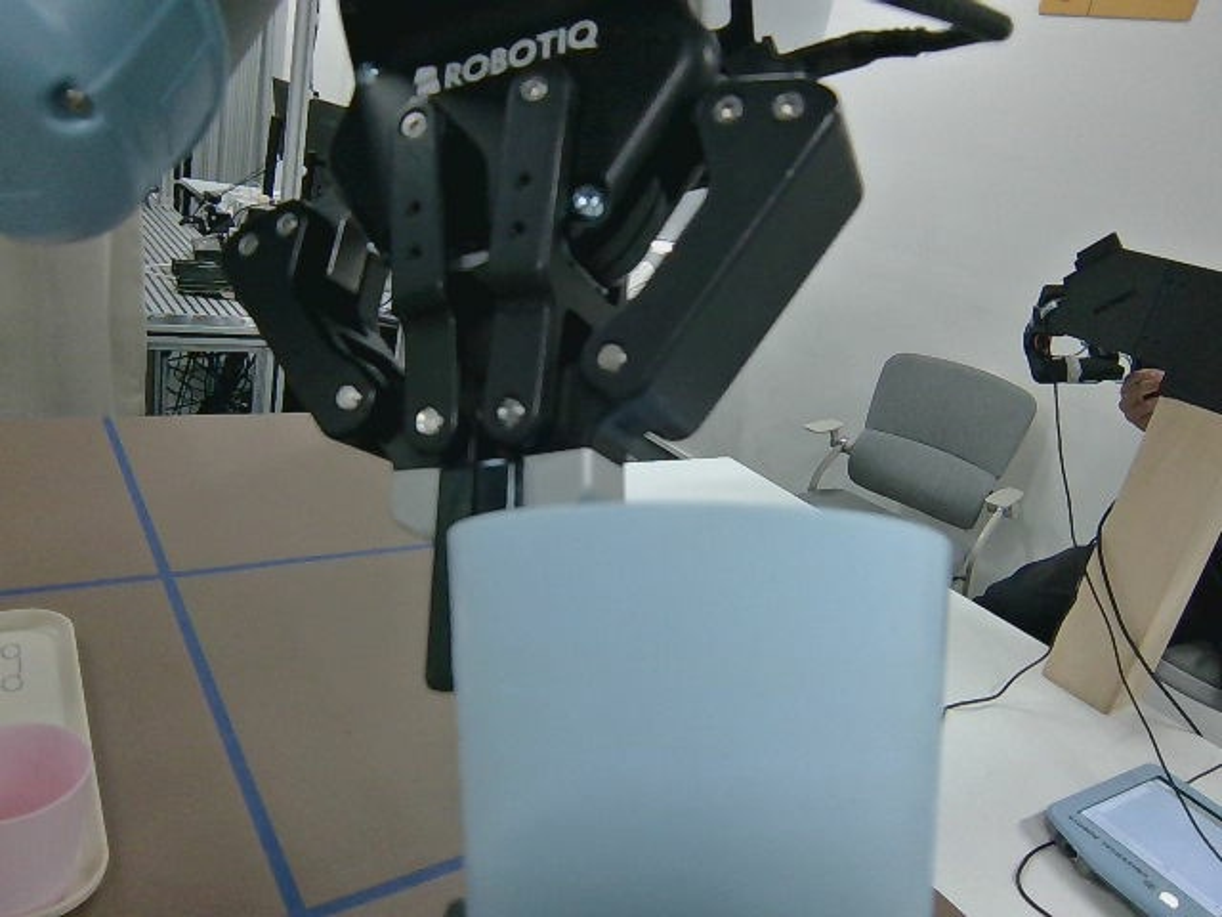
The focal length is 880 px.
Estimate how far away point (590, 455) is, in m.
0.16
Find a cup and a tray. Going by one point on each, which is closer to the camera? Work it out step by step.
Cup: at (697, 688), depth ≈ 11.1 cm
Tray: at (41, 667), depth ≈ 65.1 cm
Depths: 11.1 < 65.1
Closer: cup
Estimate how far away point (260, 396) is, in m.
1.85
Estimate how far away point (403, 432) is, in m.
0.18
